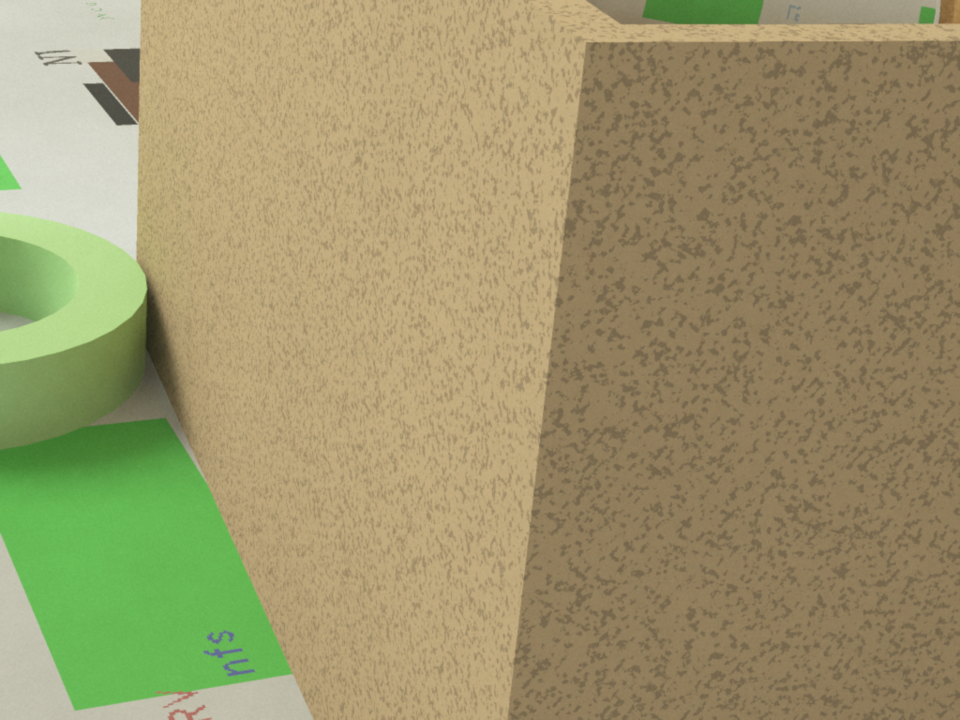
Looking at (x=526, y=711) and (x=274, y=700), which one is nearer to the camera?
(x=526, y=711)

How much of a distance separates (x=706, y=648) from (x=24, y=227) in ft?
1.08

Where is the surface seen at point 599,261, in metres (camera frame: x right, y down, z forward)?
(0.016, -0.013, 0.255)

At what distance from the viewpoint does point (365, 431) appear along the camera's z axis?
34.5 cm

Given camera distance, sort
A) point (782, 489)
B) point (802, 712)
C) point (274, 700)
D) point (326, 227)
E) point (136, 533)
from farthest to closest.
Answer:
point (136, 533)
point (274, 700)
point (326, 227)
point (802, 712)
point (782, 489)

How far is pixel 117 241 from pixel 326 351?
274 mm

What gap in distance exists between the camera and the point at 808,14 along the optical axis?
398 mm

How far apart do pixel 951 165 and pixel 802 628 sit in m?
0.08

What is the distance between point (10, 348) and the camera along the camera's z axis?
0.48 meters

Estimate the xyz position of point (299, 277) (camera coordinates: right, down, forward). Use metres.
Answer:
(-0.036, -0.017, 0.382)

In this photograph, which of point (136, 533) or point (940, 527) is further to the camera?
point (136, 533)

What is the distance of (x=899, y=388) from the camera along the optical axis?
0.926 ft

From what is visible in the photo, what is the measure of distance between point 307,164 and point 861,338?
135mm

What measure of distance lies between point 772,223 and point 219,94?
0.21 metres

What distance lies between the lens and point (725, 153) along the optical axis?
25.5cm

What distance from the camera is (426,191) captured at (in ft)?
1.00

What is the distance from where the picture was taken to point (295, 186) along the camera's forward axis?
381 millimetres

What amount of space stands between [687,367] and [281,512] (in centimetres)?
16.1

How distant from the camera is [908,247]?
0.892ft

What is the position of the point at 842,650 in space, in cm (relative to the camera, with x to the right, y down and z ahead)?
(5.7, 4.6, 30.0)

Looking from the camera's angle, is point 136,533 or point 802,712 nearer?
point 802,712

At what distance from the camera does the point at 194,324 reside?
483 mm

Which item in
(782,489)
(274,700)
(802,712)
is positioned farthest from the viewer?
(274,700)
